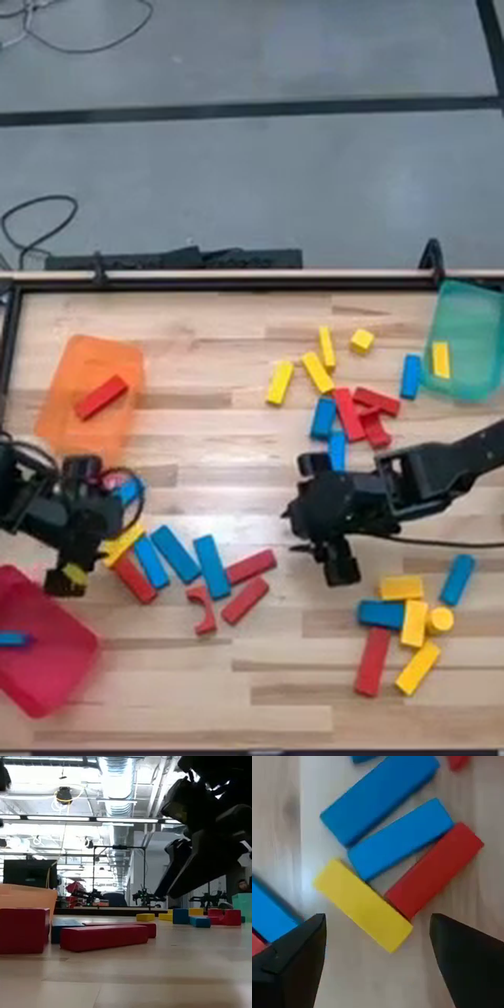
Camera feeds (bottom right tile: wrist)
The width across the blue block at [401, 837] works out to 3 centimetres.
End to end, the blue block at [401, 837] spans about 7 centimetres.
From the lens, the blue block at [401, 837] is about 17 centimetres away.
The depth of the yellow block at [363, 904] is 17 centimetres.
